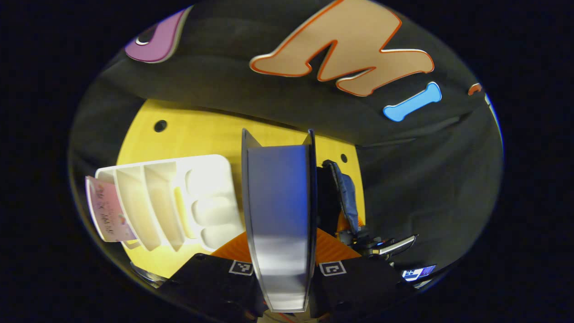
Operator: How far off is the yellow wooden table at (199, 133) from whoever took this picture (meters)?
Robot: around 0.441 m
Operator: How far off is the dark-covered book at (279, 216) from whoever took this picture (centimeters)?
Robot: around 7.1 cm
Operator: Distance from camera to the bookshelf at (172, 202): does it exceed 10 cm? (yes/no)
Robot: yes
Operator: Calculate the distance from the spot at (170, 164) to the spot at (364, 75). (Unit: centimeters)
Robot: around 46.6 cm
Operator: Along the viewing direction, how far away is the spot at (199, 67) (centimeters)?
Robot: around 20.5 cm
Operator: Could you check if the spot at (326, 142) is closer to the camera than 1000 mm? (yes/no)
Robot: yes
